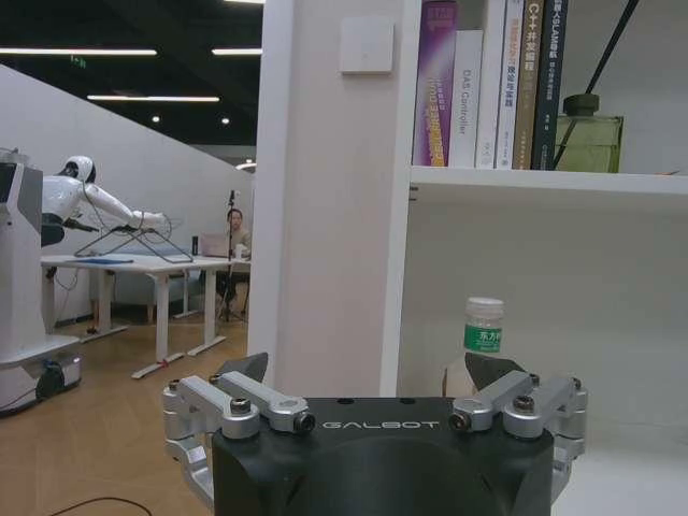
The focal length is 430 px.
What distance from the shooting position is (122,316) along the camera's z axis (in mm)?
4431

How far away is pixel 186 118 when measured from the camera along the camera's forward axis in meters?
6.566

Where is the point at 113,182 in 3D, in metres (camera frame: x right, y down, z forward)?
(-2.436, -0.856, 4.443)

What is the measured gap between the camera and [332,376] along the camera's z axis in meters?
0.736

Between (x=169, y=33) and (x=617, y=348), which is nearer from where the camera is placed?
(x=617, y=348)

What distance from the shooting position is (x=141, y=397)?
2490 mm

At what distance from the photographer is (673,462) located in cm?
54.2

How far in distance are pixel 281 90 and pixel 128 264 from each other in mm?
2728

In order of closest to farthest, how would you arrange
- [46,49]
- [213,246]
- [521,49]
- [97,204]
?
[521,49], [97,204], [213,246], [46,49]

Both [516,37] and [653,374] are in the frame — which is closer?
[516,37]

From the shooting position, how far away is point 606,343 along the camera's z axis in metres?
0.657

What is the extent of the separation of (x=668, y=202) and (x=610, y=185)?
0.389 feet

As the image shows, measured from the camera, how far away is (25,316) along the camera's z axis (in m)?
2.234

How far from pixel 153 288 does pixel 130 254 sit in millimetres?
656

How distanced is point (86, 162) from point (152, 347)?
5.047 ft

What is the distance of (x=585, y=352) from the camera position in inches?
26.07

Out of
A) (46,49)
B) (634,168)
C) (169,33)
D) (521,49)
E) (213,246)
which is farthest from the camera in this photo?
(46,49)

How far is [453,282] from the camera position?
2.250 feet

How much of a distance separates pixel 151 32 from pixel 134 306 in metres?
3.680

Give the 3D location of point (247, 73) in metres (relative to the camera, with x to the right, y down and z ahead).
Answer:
(-1.487, -2.922, 6.493)

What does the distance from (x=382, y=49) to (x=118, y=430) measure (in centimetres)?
216.9

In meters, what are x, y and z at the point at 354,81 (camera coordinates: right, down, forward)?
(0.016, -0.304, 0.705)
